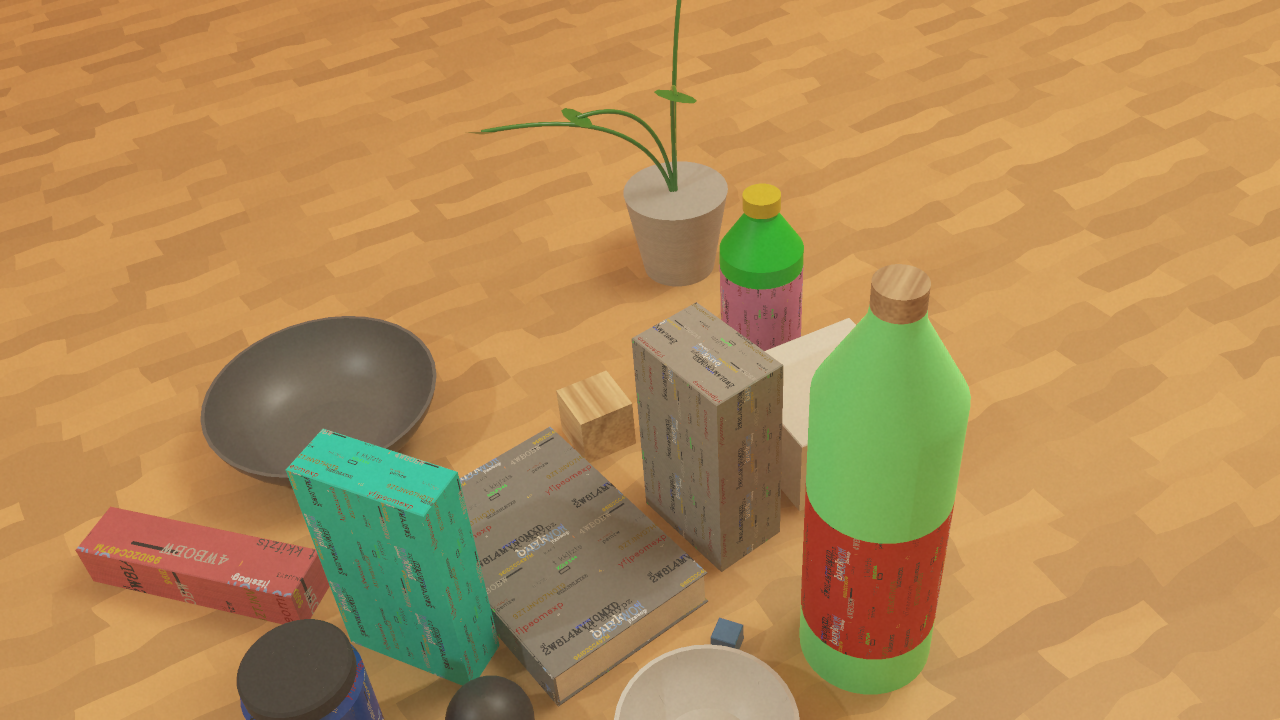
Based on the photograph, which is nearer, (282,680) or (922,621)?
(282,680)

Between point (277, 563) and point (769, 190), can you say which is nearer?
point (277, 563)

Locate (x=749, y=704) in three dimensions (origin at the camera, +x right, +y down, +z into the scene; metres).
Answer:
(0.071, 0.224, 0.779)

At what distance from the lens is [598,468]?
0.958 meters

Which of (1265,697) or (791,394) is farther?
(791,394)

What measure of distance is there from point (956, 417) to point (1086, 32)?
97.1cm

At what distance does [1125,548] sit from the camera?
0.866 metres

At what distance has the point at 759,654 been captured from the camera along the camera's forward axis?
819 millimetres

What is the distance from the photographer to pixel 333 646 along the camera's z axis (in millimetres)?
707

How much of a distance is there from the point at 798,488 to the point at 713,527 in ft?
0.280

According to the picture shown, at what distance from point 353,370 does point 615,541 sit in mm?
319

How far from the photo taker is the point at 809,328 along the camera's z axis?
106.8cm

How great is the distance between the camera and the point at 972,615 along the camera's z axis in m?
0.832

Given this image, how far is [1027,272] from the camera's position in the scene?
1.108m

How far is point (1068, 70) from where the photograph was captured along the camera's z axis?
1.375 m

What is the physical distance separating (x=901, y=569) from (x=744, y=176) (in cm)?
63.6

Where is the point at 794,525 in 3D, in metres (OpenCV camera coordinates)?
(0.116, 0.124, 0.902)
